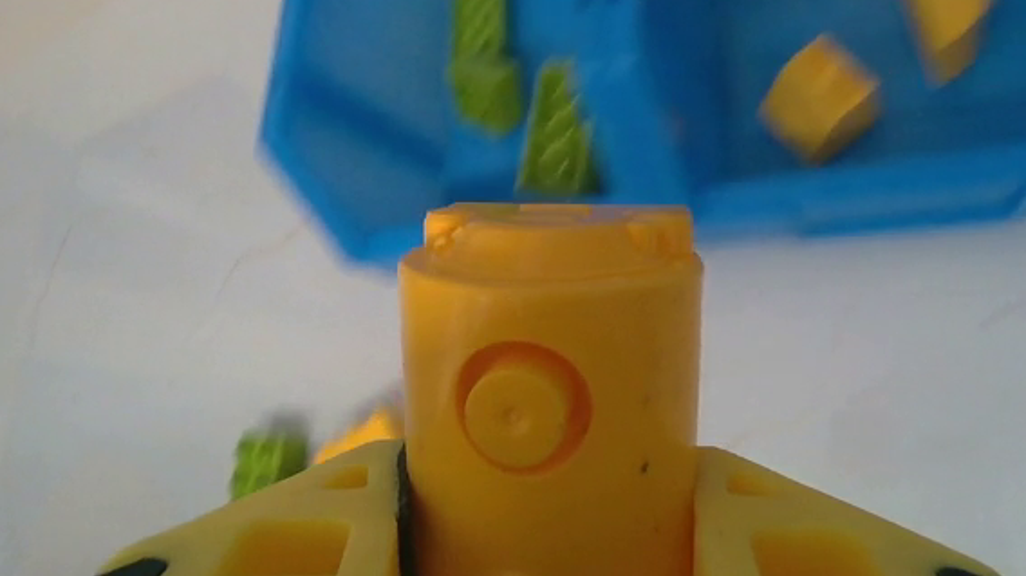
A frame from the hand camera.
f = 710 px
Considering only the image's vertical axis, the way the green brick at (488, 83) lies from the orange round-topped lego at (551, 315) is up.
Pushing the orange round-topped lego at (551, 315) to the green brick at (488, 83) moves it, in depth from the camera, farther
